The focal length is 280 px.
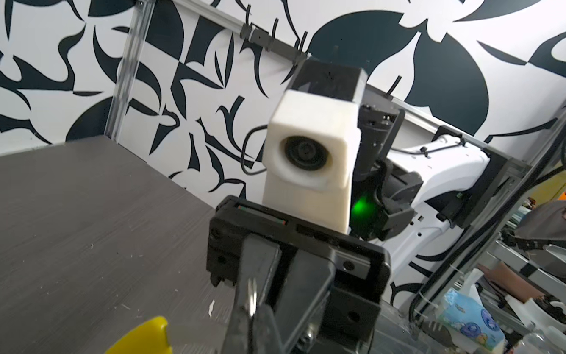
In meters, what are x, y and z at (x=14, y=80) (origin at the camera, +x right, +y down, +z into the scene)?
(-0.580, -0.194, 0.536)

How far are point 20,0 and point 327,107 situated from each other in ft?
2.336

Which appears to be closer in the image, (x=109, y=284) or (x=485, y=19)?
(x=109, y=284)

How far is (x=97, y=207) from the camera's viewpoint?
57.6 centimetres

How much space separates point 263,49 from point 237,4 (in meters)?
0.129

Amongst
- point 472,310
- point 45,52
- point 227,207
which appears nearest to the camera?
point 227,207

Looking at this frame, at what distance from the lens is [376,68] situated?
0.690 m

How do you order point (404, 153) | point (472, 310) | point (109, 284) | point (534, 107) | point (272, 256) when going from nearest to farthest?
point (272, 256)
point (404, 153)
point (109, 284)
point (534, 107)
point (472, 310)

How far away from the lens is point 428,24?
650 millimetres

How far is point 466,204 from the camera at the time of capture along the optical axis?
43.1 centimetres

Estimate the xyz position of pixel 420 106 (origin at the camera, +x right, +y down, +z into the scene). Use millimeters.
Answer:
(312, -155, 694)

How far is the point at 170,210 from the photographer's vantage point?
2.271 feet

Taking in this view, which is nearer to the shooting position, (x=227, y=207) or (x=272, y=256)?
(x=272, y=256)

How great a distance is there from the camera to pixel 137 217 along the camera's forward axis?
616 millimetres

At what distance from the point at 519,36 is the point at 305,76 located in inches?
28.61

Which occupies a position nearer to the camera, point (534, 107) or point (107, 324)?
point (107, 324)

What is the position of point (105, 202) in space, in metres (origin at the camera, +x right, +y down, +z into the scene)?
(-0.401, 0.054, 0.600)

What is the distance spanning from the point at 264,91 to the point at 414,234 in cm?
48.8

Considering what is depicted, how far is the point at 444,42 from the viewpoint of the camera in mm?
654

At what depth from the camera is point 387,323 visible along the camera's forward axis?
2.475 feet

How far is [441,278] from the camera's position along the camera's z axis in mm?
760

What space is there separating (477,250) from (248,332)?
0.795 m

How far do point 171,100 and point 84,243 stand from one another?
0.469 metres
